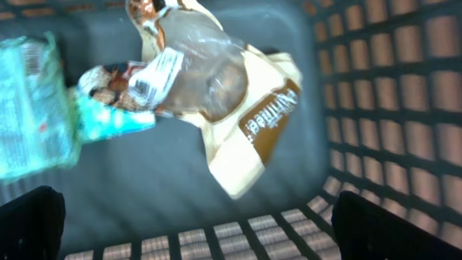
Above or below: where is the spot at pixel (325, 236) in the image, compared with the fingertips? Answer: below
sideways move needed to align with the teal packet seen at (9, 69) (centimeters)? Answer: 15 centimeters left
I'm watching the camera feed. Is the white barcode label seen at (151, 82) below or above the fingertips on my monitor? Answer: above
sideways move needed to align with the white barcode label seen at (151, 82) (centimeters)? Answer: 3 centimeters left
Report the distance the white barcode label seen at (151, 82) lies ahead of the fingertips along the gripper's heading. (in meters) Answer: 0.13 meters
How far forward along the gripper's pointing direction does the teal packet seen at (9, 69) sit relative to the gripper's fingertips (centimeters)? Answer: 15 centimeters
